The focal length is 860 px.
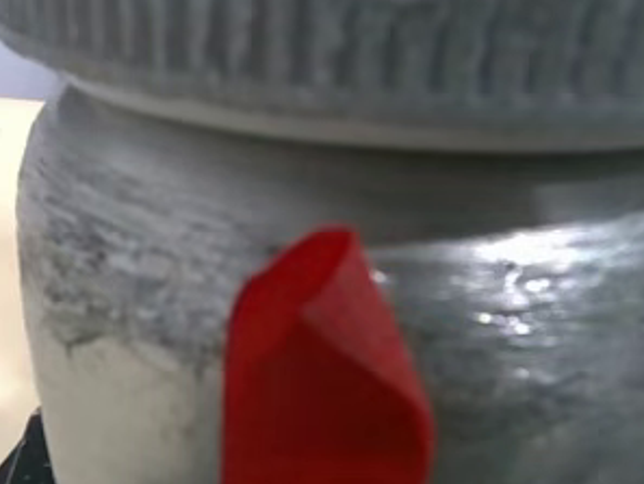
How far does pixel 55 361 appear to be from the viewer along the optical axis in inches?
2.19

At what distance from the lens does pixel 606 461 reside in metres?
0.054

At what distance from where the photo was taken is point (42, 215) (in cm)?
5.8

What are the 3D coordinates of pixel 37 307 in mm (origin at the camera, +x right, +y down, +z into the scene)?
(-19, 4, 57)

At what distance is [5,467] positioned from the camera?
0.233ft

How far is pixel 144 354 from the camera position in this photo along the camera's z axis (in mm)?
53

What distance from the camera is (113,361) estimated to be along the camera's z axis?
53mm

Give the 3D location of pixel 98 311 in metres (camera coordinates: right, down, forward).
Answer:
(-0.014, 0.004, 0.054)

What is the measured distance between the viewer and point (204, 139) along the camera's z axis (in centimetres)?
5.5

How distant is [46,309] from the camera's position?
56mm

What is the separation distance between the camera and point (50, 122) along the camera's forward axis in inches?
2.37
